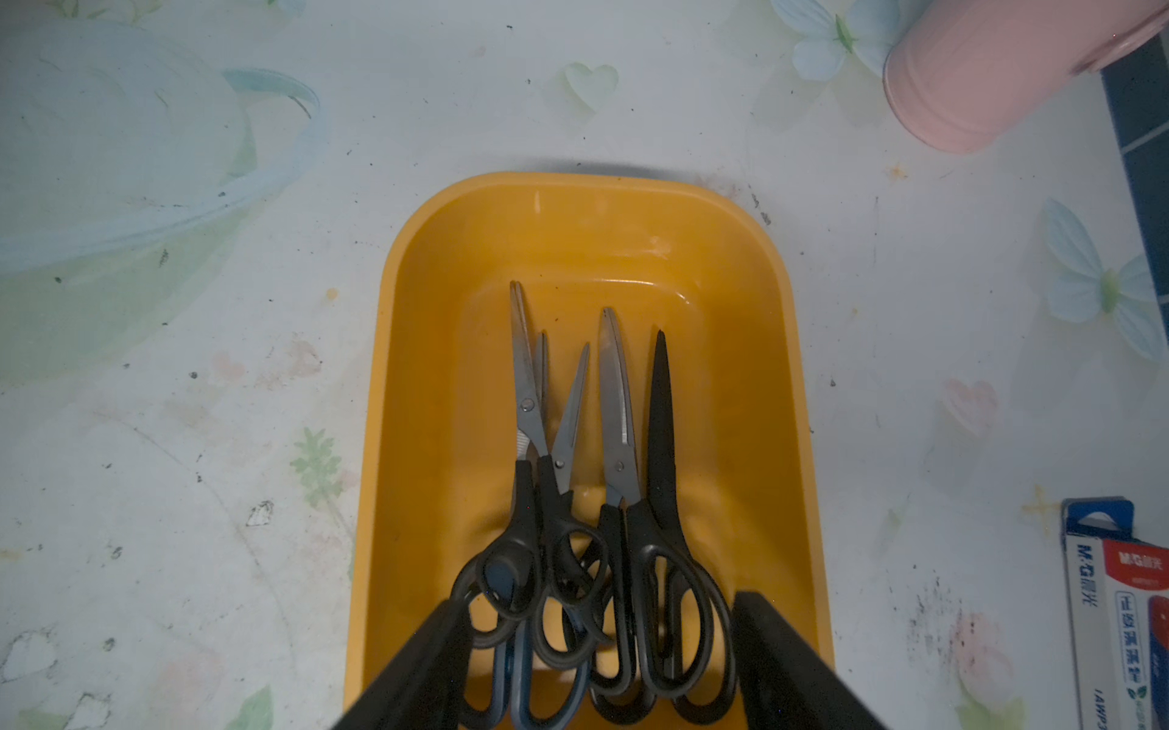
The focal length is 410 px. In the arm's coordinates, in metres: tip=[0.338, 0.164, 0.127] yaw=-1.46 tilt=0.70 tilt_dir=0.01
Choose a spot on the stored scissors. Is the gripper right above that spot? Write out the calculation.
Stored scissors: pixel (610, 412)
Spot straight below the gripper: (573, 550)
Gap right in the image ≈ 0.020 m
Gap up in the image ≈ 0.060 m
Image right, in the arm's axes = (cos(yaw), sin(yaw)) = (cos(-1.46), sin(-1.46)) = (0.111, -0.994)
Image up, in the arm's axes = (-sin(yaw), cos(yaw)) = (0.994, 0.111)
Move = gap right × image right + gap up × image up = 0.020 × (0.111, -0.994) + 0.060 × (0.994, 0.111) = (0.062, -0.013) m
New position = tip + move = (0.338, 0.164) + (0.062, -0.013) = (0.400, 0.151) m
Length of the move = √(0.062² + (-0.013)²) = 0.063 m
Lined up (within 0.02 m)? 0.063 ≥ 0.02, so no
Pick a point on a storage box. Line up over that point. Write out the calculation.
Storage box: pixel (589, 184)
Spot straight below the gripper: (573, 550)
Gap right in the image ≈ 0.003 m
Gap up in the image ≈ 0.145 m
Image right, in the arm's axes = (cos(yaw), sin(yaw)) = (cos(-1.46), sin(-1.46)) = (0.111, -0.994)
Image up, in the arm's axes = (-sin(yaw), cos(yaw)) = (0.994, 0.111)
Move = gap right × image right + gap up × image up = 0.003 × (0.111, -0.994) + 0.145 × (0.994, 0.111) = (0.144, 0.013) m
New position = tip + move = (0.338, 0.164) + (0.144, 0.013) = (0.482, 0.177) m
Length of the move = √(0.144² + 0.013²) = 0.145 m
Already lined up (within 0.02 m)? 0.145 ≥ 0.02, so no
